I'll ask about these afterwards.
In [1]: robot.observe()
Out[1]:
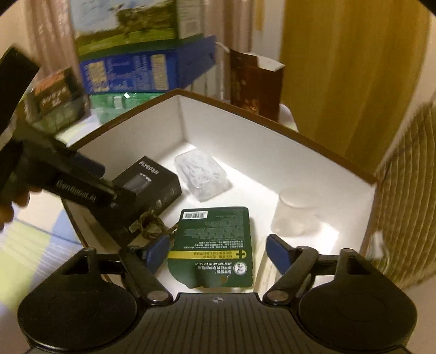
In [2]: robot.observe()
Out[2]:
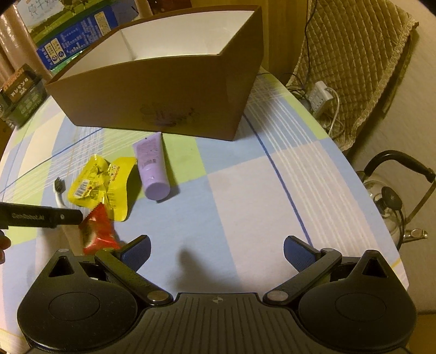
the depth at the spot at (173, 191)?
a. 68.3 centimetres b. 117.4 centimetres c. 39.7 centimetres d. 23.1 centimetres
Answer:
d. 23.1 centimetres
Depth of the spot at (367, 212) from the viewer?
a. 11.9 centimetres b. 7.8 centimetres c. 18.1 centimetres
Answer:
c. 18.1 centimetres
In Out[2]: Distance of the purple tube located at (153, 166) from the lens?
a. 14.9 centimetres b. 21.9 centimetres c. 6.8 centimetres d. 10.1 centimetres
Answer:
b. 21.9 centimetres
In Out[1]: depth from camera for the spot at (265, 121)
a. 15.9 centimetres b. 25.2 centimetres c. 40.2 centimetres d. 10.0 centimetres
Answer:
b. 25.2 centimetres
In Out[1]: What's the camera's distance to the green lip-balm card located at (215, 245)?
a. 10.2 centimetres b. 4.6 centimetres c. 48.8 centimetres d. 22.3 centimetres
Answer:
d. 22.3 centimetres
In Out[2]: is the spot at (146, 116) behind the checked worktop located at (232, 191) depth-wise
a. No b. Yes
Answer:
b. Yes
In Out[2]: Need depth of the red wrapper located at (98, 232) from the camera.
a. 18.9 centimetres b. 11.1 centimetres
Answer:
a. 18.9 centimetres
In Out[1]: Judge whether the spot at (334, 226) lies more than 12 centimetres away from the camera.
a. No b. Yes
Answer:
b. Yes
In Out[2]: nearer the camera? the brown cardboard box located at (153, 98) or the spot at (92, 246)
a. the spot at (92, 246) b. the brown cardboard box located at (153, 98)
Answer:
a. the spot at (92, 246)
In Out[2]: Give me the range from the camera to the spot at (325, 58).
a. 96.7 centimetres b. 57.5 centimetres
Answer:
b. 57.5 centimetres
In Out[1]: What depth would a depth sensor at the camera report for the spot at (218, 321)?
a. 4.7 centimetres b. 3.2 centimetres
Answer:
a. 4.7 centimetres
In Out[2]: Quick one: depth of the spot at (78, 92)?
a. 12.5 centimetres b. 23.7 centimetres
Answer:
b. 23.7 centimetres
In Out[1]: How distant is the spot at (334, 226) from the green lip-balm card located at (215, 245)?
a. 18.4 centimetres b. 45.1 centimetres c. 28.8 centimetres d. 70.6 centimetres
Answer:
a. 18.4 centimetres
